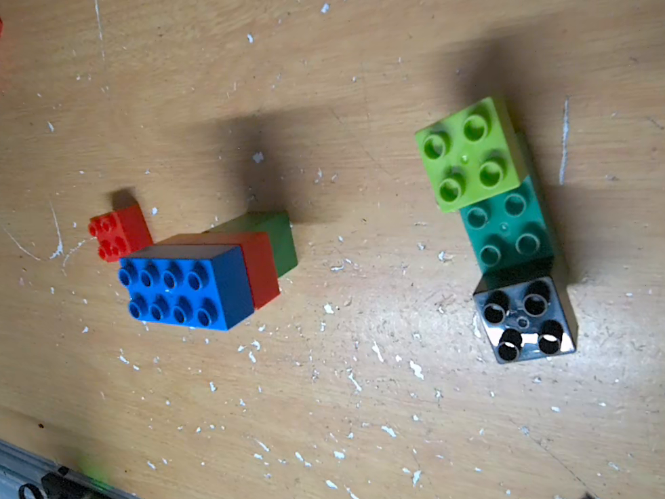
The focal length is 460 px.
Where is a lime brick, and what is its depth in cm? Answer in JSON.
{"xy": [471, 148], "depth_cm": 16.5}
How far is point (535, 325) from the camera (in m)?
0.176
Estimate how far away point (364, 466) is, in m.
0.301
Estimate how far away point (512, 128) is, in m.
0.172
